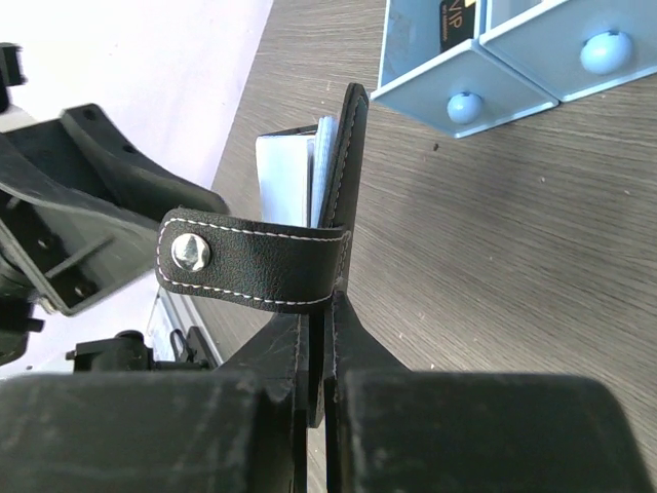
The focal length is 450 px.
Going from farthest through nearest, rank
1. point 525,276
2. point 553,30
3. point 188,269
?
point 525,276 → point 553,30 → point 188,269

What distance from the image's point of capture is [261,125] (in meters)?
0.579

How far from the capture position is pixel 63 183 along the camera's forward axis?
0.747 feet

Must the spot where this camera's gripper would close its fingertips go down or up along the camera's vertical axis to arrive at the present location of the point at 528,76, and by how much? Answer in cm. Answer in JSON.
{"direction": "up", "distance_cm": 10.4}

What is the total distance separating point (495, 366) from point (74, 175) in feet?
0.822

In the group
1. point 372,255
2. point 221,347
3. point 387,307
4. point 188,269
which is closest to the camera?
point 188,269

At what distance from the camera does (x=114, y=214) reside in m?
0.199

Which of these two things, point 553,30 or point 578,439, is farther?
point 553,30

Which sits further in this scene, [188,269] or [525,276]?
[525,276]

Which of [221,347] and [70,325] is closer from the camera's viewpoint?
[221,347]

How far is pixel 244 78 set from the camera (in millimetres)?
659

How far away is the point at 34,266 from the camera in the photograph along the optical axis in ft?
0.712

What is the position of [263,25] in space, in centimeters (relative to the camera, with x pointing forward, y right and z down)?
(64.2, -9.5, -32.1)

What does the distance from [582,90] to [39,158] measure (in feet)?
0.936

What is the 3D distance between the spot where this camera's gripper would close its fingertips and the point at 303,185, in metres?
0.039

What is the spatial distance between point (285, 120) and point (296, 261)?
17.74 inches

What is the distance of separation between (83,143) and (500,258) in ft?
0.790

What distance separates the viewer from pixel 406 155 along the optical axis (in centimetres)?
34.2

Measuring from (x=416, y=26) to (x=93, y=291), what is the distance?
0.249 meters

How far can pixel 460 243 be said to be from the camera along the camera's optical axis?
284mm

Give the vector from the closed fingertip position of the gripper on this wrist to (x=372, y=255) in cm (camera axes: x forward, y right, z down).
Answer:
(20.1, 3.7, -1.0)

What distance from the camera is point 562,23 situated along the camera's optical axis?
7.25 inches

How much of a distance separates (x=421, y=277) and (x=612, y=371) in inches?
5.06

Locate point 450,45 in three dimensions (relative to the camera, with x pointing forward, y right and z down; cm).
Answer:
(28.9, 7.9, -13.1)

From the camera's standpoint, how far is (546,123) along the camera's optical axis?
251 millimetres

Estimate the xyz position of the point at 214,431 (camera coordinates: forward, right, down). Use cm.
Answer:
(3.2, -0.8, 1.3)

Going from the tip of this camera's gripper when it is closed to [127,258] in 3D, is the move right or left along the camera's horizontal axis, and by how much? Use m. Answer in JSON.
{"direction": "left", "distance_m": 0.092}
